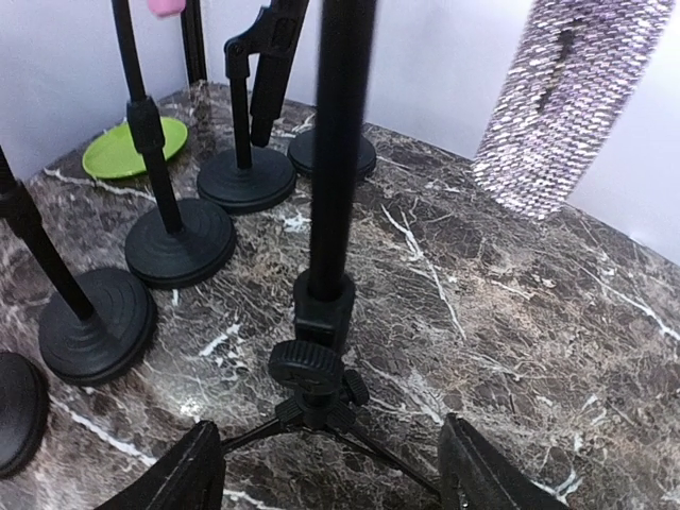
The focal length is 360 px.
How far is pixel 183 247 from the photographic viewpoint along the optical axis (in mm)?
303

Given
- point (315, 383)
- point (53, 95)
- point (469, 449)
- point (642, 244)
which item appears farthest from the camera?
point (53, 95)

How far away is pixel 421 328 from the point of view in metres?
0.283

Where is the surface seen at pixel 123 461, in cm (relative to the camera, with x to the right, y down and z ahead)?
(-14.0, 13.9, 19.2)

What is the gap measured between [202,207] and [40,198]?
26.0 cm

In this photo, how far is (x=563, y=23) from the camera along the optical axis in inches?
2.68

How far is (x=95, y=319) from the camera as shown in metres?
0.242

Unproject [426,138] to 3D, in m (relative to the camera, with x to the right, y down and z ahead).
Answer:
(0.144, -0.176, 0.514)

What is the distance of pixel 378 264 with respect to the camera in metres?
0.327

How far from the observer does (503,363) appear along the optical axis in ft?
0.862

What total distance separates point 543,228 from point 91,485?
1.631ft

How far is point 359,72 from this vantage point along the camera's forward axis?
2.39 inches

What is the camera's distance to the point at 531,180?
0.099 metres

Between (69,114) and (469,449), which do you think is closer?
(469,449)

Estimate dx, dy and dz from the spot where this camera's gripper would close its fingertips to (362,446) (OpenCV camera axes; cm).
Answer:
(2.1, 7.4, 12.4)

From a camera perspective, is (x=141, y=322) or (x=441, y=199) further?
(x=441, y=199)

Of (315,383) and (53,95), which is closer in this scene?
(315,383)

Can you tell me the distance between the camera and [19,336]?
0.795ft

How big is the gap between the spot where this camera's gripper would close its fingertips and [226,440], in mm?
138

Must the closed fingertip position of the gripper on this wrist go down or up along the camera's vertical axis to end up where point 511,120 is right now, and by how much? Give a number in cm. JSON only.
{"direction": "up", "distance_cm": 9.3}

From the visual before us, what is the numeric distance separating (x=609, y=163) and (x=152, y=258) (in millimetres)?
551

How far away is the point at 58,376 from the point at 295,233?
0.815 feet

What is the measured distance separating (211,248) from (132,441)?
0.174 m

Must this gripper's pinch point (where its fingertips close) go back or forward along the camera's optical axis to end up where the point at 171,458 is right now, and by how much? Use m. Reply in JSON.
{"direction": "back", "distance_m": 0.023}

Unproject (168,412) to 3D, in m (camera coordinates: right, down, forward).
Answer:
(-0.113, 0.109, 0.222)

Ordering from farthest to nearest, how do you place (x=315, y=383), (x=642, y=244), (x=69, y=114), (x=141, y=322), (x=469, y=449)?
1. (x=69, y=114)
2. (x=642, y=244)
3. (x=141, y=322)
4. (x=315, y=383)
5. (x=469, y=449)

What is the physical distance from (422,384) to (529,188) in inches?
7.41
